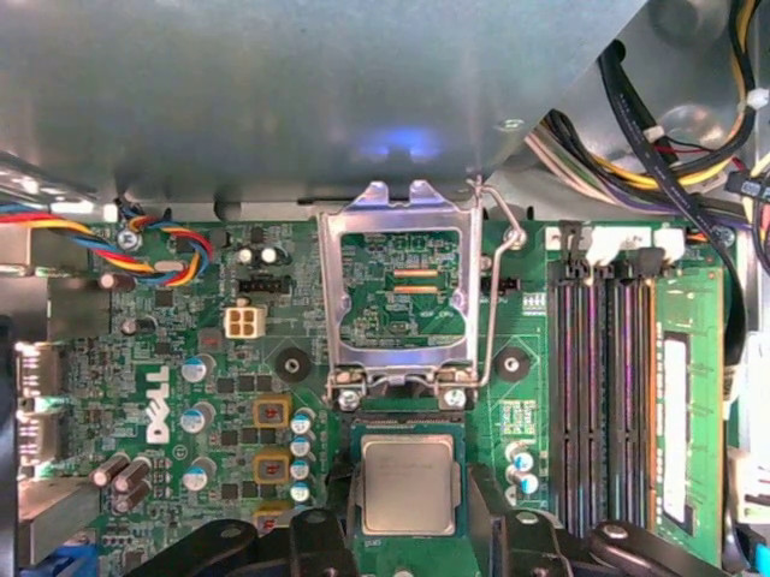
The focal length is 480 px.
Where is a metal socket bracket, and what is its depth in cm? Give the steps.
Location: (369, 215)
Opposite edges: (324, 291), (478, 282)
Apparent size = sqrt((478 - 324)^2 + (291 - 282)^2) = 154 px
True size ≈ 4.8 cm
Depth = focal length * true size / apparent size = 480 * 4.8 / 154 = 15.0 cm
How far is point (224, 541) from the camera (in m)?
0.099
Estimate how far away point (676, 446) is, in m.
0.144
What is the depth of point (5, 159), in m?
0.122
